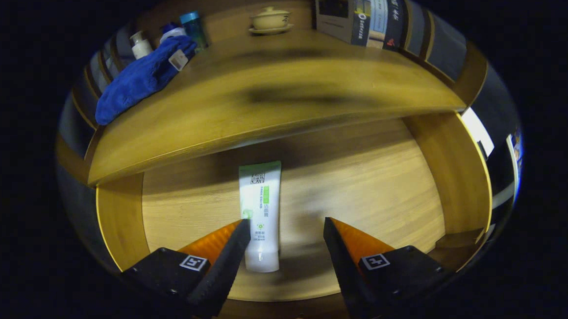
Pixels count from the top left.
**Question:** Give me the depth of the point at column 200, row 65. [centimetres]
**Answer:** It's about 17.3 centimetres away.

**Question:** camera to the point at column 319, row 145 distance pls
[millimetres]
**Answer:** Roughly 205 millimetres.

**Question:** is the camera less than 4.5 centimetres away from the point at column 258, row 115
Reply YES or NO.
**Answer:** NO

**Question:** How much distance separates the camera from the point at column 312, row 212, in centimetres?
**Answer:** 17.9 centimetres, roughly.

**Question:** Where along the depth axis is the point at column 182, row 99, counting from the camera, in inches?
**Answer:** Around 5.1 inches.

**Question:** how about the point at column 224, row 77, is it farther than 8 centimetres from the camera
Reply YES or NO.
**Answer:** YES

